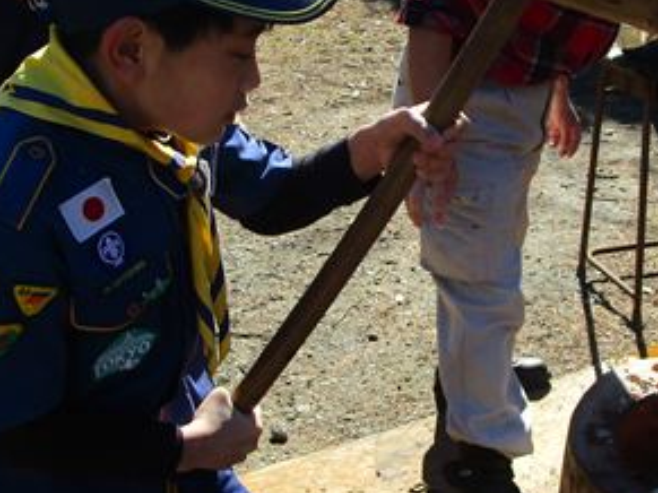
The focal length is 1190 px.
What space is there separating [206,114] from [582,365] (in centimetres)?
276

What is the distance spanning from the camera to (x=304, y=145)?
6082 millimetres

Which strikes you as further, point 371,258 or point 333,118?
point 333,118

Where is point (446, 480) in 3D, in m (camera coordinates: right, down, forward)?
(0.32, 0.63, 3.19)

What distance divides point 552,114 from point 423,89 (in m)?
0.61

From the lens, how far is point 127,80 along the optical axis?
68.9 inches

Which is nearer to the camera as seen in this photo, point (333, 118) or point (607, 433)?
point (607, 433)

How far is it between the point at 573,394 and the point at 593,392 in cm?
145

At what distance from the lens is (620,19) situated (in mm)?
1855

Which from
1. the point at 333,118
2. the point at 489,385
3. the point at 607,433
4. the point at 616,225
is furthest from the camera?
the point at 333,118

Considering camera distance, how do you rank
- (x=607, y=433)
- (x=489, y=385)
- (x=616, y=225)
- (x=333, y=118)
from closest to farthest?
(x=607, y=433), (x=489, y=385), (x=616, y=225), (x=333, y=118)

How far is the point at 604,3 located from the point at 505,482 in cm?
159

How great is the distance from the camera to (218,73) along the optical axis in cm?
176

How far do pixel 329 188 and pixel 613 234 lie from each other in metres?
3.21

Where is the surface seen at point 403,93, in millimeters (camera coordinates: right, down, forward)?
(193, -392, 3039)

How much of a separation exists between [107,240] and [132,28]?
31cm

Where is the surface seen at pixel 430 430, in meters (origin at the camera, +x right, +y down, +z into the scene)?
(0.31, 0.56, 3.58)

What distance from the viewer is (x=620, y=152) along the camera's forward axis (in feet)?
20.0

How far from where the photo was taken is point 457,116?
6.58ft

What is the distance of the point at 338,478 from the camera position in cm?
339

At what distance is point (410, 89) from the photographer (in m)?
2.93

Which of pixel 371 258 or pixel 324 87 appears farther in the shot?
pixel 324 87

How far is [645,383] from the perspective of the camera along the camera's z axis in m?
2.39
